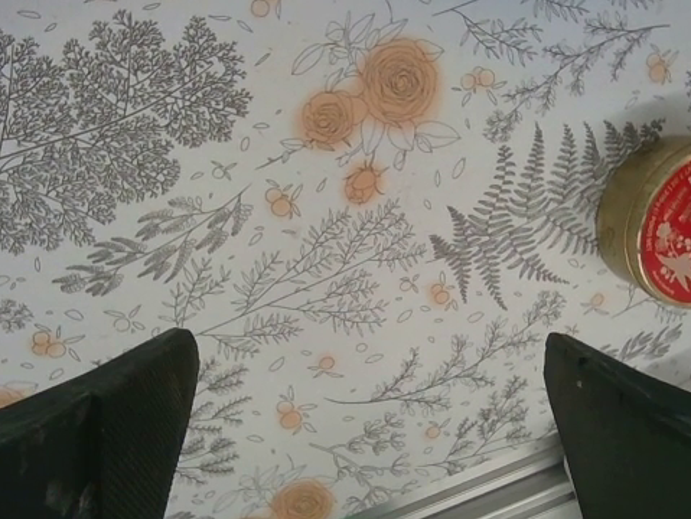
From the camera, how far is the spot at pixel (602,485)?
Answer:
Close to 0.113 metres.
What's the camera's distance to the spot at pixel (325,268)?
Answer:
Depth: 0.320 metres.
Between the spot at pixel (602,485) and the spot at pixel (147,218), what's the distance?
Answer:
I get 0.248 metres.
How far away from the viewer does the spot at pixel (147,218) sit?
Answer:
Maybe 0.295 metres.
What depth would a depth sensor at the camera report for the spot at pixel (176,170)?
Answer:
Maybe 0.291 metres.
Depth to the spot at pixel (150,78), please.
Answer:
Depth: 0.276 metres.
Estimate the real-world distance between the spot at pixel (325,268) and the spot at pixel (150,78).
Answer:
About 0.132 metres.
